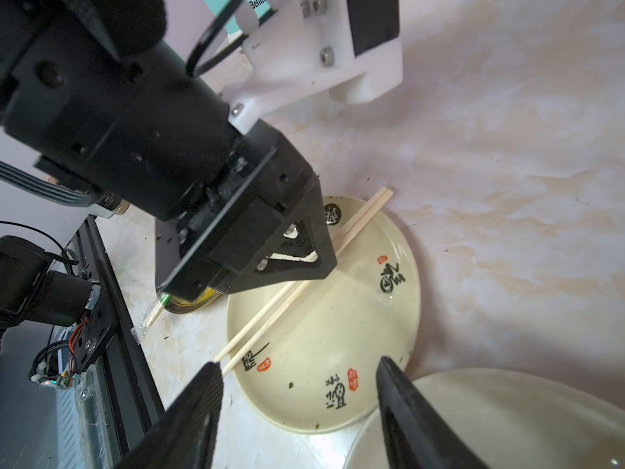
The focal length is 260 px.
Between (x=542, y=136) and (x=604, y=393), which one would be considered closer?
(x=604, y=393)

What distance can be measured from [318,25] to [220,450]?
0.826 feet

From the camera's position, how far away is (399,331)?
155mm

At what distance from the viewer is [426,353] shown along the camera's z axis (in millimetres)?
155

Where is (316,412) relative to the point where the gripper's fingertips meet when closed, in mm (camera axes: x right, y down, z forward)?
(7, 49, 61)

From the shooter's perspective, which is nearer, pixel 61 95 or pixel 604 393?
pixel 61 95

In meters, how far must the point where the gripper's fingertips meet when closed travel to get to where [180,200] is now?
0.077

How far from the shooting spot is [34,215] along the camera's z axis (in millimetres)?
531

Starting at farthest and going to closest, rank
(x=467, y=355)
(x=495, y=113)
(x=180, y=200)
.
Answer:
(x=495, y=113) → (x=467, y=355) → (x=180, y=200)

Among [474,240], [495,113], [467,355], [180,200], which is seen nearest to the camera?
[180,200]

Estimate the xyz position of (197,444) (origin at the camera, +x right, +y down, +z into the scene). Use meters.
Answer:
(-0.035, 0.059, 0.079)

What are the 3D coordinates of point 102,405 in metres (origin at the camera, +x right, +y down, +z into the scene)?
(-0.227, 0.172, 0.275)

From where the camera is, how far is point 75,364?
0.316 metres

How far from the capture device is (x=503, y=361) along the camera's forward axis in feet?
0.456

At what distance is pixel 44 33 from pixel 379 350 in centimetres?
18.7

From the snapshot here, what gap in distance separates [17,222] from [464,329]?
79.7 centimetres

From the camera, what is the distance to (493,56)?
8.46 inches

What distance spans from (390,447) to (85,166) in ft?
0.432

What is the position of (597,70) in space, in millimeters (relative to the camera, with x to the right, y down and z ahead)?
(179, -96, 173)

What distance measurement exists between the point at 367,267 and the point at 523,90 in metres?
0.160

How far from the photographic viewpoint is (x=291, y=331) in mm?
198

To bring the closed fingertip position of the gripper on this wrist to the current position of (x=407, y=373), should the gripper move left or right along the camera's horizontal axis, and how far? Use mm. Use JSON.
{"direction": "right", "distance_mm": 58}

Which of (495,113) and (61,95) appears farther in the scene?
(495,113)

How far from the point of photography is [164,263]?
0.329ft

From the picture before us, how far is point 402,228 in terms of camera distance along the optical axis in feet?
0.633

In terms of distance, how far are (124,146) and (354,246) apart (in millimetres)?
154

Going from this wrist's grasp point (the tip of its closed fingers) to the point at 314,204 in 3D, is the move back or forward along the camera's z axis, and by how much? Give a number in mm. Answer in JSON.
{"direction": "forward", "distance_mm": 29}
